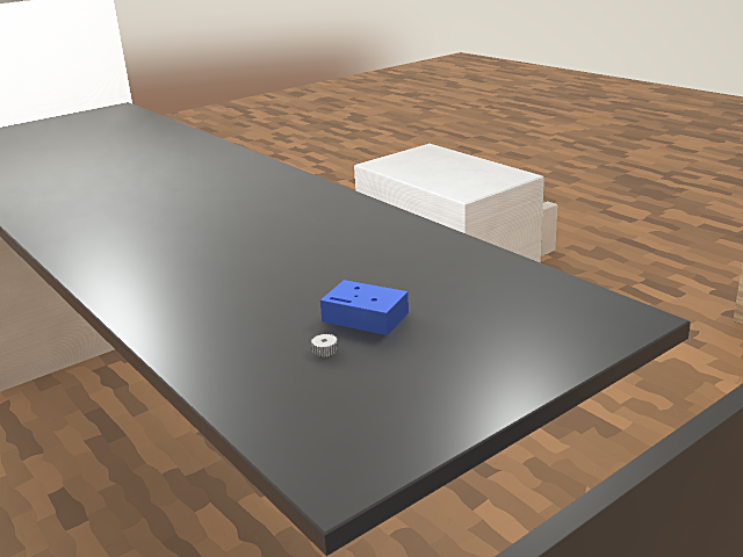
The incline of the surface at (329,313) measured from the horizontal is 90 degrees.
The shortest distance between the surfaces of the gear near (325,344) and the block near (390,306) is 4.9 centimeters.
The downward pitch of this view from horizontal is 26 degrees.
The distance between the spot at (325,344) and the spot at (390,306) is 10.6 centimeters.
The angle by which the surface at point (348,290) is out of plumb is 89 degrees.
